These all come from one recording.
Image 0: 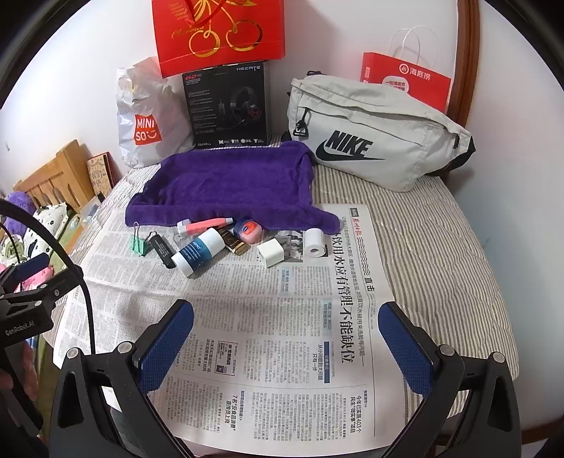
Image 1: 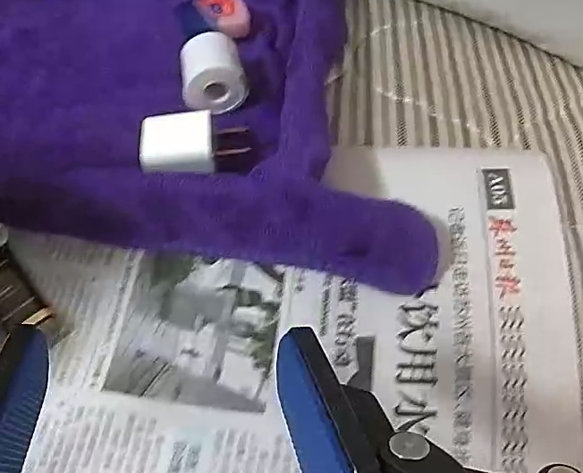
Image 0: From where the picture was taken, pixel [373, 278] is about 27.4 centimetres away.
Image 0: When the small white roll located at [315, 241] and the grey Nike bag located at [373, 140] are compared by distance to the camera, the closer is the small white roll.
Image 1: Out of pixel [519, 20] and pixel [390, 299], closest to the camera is pixel [390, 299].
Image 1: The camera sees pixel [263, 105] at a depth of 26.0 centimetres.
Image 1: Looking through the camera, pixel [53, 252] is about 22.3 centimetres away.
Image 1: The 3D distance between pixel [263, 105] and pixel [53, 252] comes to 12.0 centimetres.
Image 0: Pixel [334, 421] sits 16.2 centimetres from the camera.
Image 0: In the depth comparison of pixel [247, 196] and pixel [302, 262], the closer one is pixel [302, 262].
